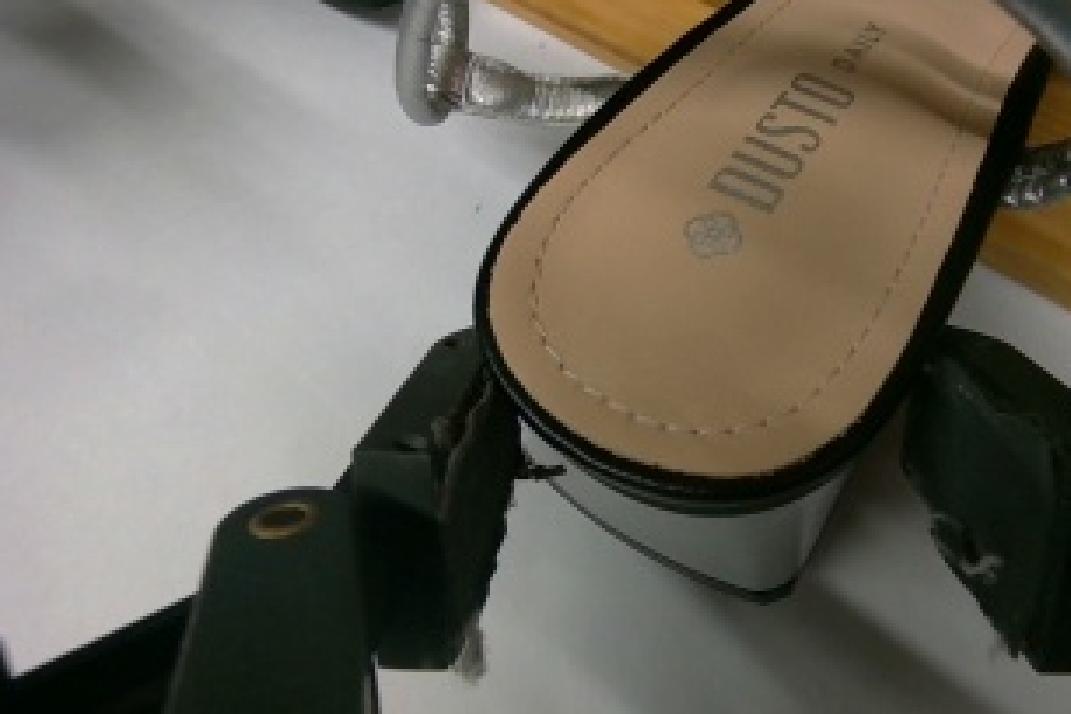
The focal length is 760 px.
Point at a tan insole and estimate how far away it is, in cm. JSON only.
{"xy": [722, 253], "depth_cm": 8.5}
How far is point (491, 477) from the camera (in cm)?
8.2
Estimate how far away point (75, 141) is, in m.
0.18
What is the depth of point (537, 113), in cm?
13.7
